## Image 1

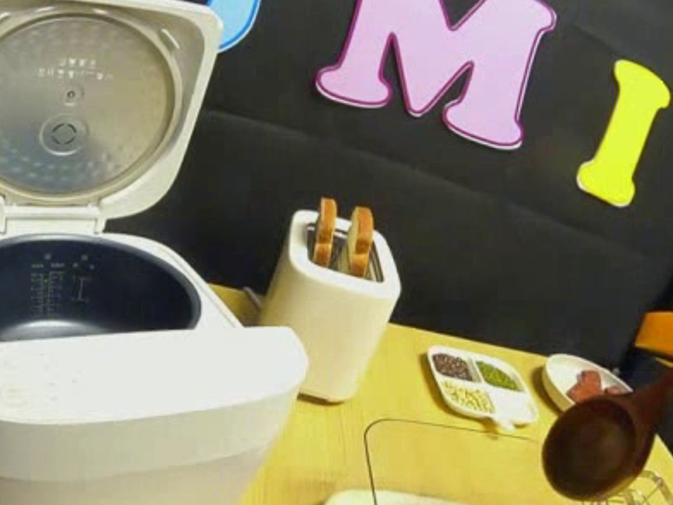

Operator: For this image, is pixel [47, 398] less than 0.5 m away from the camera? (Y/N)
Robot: Y
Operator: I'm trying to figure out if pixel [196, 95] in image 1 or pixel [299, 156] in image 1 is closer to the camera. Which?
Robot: pixel [196, 95] in image 1
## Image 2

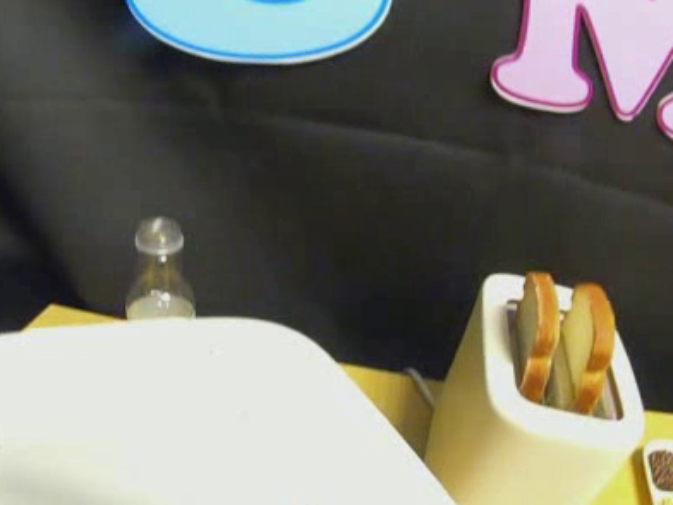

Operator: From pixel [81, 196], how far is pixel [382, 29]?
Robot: 0.383 m
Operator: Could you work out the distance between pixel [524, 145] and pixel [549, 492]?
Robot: 0.384 m
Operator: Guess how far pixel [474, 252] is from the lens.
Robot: 0.601 m
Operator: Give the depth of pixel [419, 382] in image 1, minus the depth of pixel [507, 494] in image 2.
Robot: 0.382 m
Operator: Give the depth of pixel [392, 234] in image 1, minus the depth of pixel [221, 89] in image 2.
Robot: 0.357 m
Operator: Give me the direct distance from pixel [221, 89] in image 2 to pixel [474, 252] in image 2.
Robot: 0.331 m
